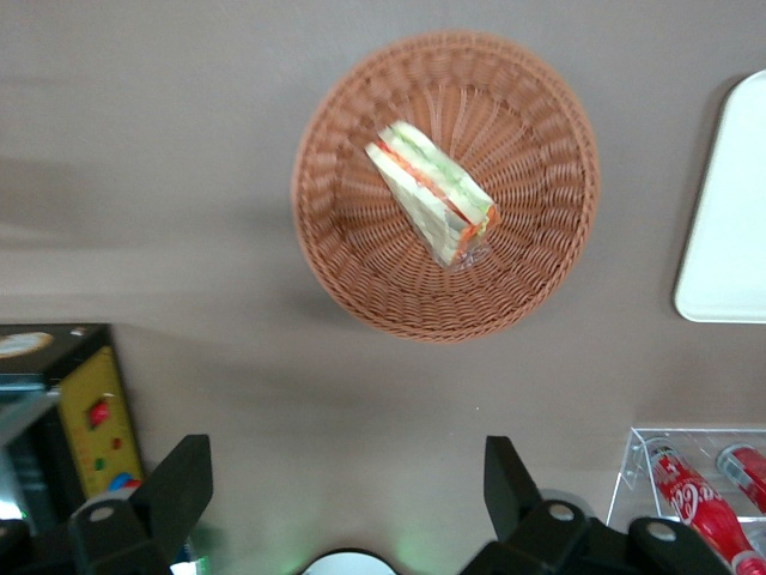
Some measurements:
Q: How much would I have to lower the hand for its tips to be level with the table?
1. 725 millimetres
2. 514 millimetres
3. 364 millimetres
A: 3.
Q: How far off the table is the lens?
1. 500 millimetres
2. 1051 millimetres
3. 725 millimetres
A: 1.
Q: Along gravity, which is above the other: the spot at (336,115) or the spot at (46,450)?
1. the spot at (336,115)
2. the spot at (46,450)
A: 2.
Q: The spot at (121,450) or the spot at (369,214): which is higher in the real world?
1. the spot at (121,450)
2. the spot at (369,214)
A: 1.
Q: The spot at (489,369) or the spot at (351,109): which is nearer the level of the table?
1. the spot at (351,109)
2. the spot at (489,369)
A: 2.
